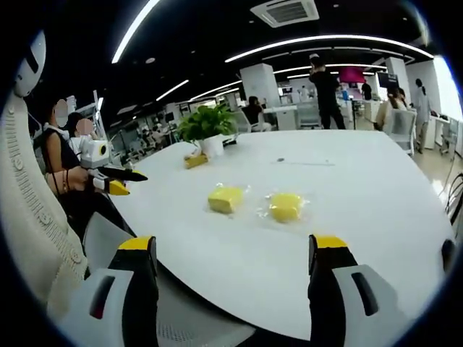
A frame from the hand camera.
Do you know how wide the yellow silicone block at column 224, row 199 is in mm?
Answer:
97
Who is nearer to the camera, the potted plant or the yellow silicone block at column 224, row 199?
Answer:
yellow silicone block
